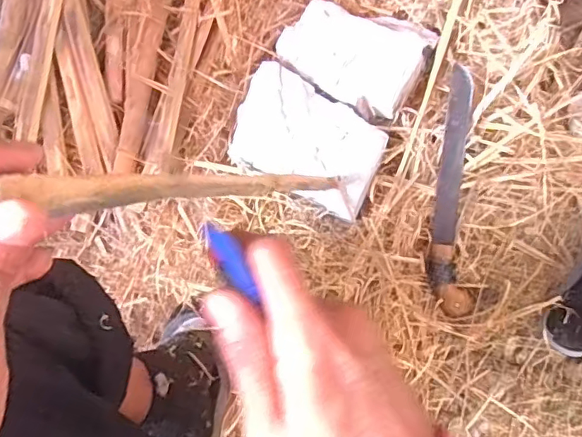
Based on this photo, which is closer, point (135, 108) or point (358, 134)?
point (358, 134)

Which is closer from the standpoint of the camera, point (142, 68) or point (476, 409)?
point (476, 409)

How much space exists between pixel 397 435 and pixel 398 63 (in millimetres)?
563

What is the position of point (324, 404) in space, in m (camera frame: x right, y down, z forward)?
(0.013, 0.071, 0.205)

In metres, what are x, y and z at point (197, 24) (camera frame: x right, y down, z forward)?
(-0.138, -0.290, 0.787)

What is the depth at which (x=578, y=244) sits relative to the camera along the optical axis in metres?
0.709

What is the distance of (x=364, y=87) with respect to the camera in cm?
69.4

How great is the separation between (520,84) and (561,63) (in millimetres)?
83

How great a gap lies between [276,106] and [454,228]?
0.942 ft

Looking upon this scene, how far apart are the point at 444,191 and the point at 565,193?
16.7 cm

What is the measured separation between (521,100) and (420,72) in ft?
0.466

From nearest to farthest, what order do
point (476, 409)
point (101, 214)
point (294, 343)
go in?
1. point (294, 343)
2. point (476, 409)
3. point (101, 214)

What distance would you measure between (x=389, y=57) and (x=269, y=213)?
0.854 feet

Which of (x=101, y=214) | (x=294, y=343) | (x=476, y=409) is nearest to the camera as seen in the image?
(x=294, y=343)

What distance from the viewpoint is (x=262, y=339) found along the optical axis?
0.720ft

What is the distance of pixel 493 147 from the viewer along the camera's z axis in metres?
0.688

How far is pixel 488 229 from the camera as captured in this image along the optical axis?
0.707 meters

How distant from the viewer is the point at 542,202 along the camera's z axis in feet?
2.301

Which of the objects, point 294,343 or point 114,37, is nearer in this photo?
point 294,343

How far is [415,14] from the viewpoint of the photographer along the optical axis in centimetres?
75.9

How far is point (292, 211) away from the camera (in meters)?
0.703

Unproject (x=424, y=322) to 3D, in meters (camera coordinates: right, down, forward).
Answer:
(0.177, 0.137, 0.698)

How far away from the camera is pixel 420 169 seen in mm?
701
